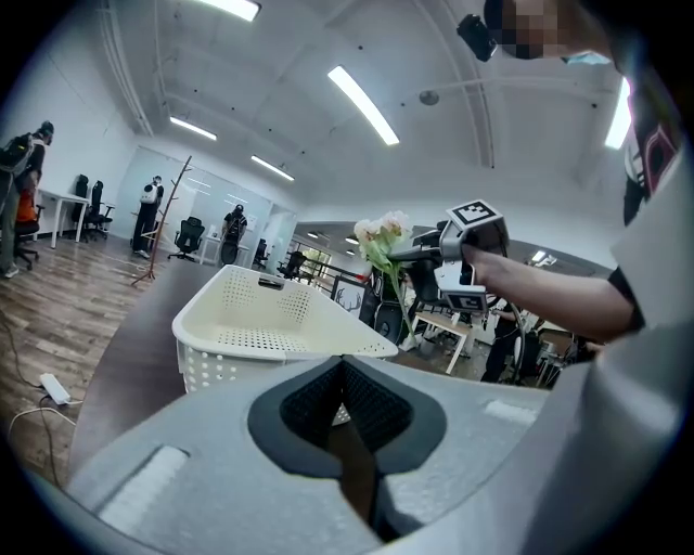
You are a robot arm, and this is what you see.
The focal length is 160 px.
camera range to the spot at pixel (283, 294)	46 cm
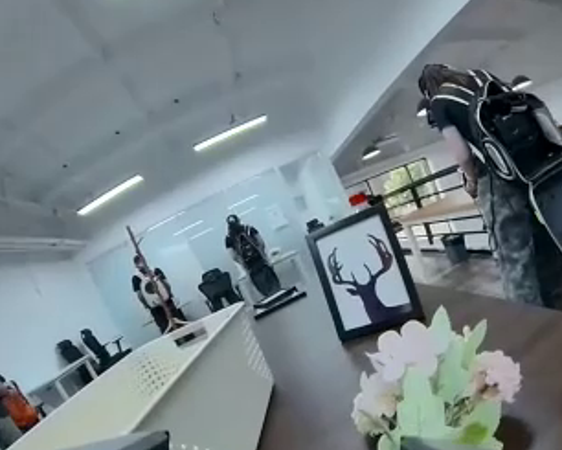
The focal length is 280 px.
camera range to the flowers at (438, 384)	16 cm
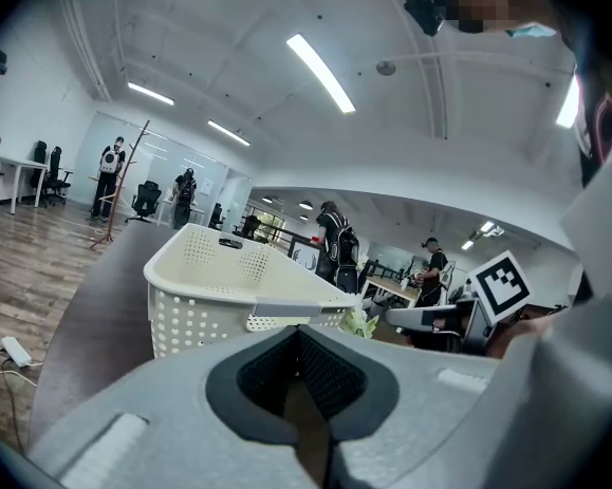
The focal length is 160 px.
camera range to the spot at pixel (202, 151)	361 cm
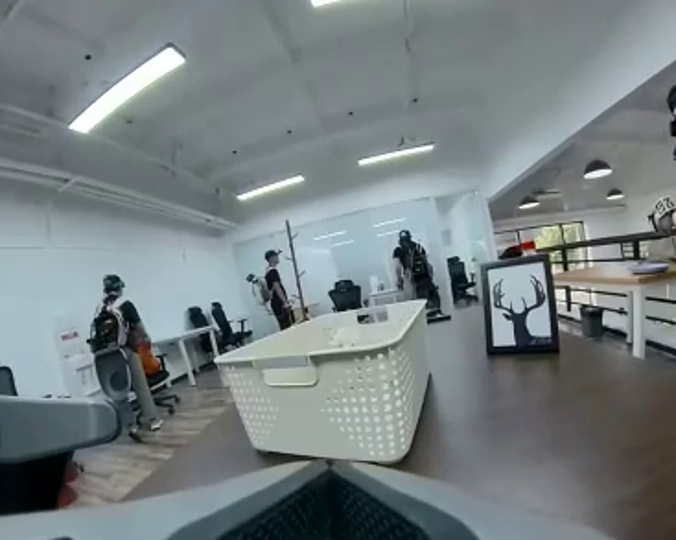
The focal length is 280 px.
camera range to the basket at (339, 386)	27 cm
